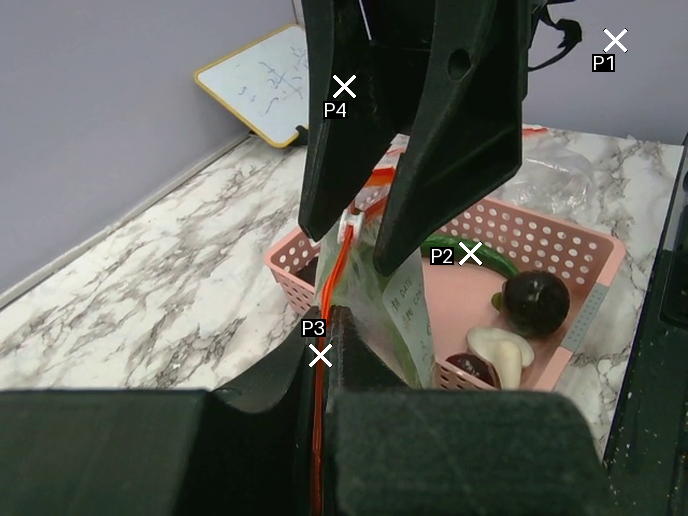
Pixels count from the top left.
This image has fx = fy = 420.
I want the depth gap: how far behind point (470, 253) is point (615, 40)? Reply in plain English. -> Relative to the camera, point (615, 40) is deeper than point (470, 253) by 12.0 cm.
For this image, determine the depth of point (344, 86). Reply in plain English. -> The range from the camera to point (344, 86) is 17.3 cm.
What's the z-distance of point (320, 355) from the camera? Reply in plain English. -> From the lens, point (320, 355) is about 10.2 cm away.
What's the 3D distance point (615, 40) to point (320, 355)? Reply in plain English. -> A straight line from point (615, 40) to point (320, 355) would be 73.4 cm long.
